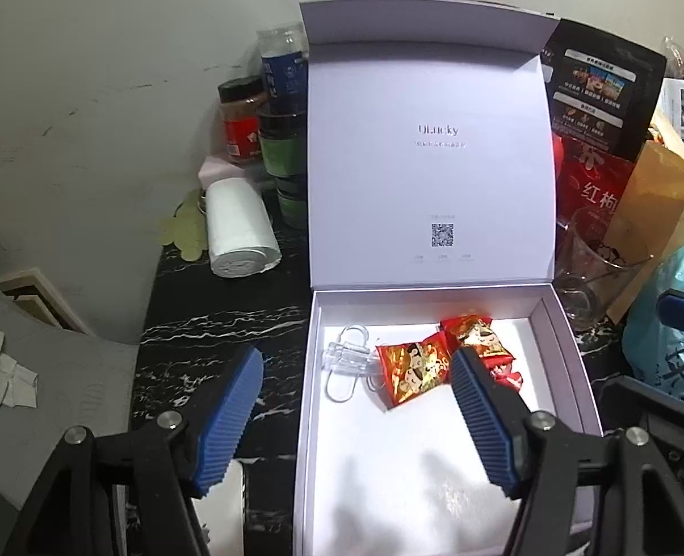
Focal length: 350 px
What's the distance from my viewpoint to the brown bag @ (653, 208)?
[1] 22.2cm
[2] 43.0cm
[1]
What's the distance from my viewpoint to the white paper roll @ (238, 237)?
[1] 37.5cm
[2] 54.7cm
[1]
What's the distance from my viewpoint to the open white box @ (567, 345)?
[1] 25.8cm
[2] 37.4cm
[1]
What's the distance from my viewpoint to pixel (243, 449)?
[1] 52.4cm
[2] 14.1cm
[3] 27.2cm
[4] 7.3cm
[3]
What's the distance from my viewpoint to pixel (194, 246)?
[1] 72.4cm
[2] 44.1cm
[2]
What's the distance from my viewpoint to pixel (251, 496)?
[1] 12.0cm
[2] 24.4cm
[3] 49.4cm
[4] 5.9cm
[2]
